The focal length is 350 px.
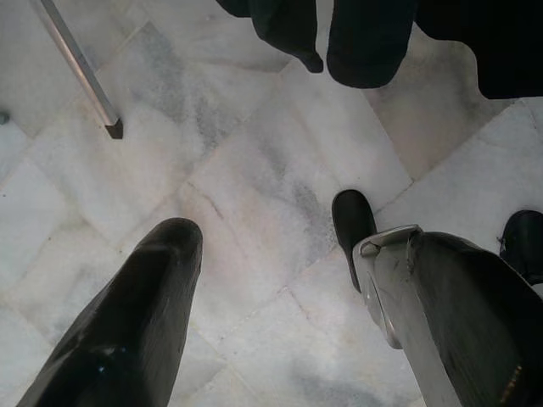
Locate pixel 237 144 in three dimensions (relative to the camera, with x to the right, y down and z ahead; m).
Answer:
(-0.072, -0.116, 0.662)

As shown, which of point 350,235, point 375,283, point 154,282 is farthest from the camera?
point 350,235

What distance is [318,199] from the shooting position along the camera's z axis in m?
0.65

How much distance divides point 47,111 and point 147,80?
0.23 metres

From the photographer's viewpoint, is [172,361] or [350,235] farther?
[350,235]

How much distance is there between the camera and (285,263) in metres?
0.67

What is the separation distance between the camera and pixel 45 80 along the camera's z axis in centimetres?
69.8

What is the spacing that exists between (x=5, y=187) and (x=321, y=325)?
719mm

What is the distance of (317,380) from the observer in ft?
2.22

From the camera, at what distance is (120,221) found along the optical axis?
27.54 inches

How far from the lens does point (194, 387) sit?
70.4cm

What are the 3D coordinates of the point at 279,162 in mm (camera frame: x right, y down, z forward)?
(9, -80, 655)

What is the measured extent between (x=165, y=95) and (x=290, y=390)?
25.24 inches

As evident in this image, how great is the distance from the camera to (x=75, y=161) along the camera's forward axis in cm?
70.1

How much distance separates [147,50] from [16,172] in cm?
38.2

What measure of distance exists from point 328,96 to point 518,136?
0.35 metres

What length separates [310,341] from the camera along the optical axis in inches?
26.08

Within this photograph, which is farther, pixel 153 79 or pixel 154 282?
pixel 153 79

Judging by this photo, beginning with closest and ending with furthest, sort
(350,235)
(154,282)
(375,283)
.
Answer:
(154,282) < (375,283) < (350,235)

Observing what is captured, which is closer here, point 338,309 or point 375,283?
point 375,283

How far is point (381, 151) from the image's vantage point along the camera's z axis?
2.073 ft

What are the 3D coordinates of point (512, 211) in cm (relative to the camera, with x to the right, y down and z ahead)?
(42.9, 1.3, 61.4)

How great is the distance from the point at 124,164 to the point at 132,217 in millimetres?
108
